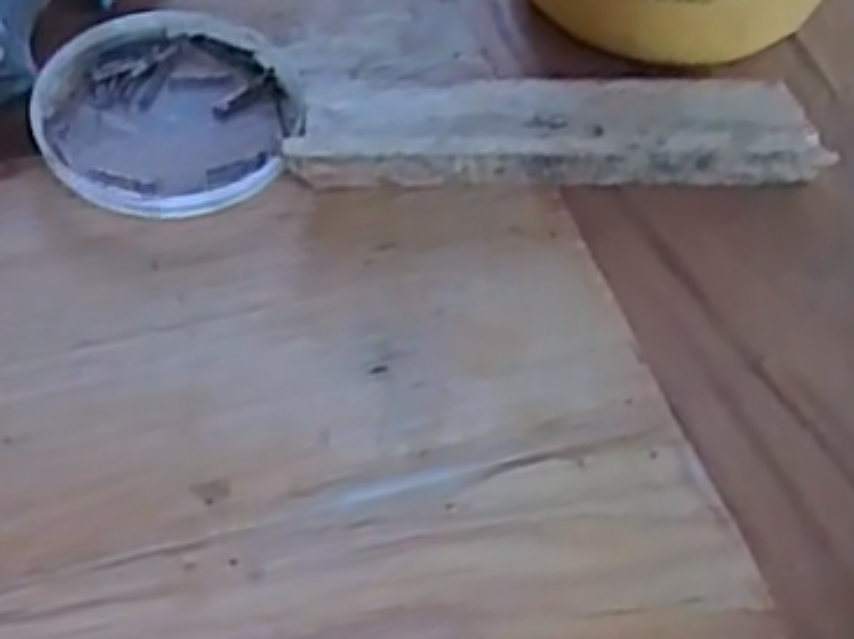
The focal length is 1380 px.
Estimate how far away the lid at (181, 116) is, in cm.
63.3
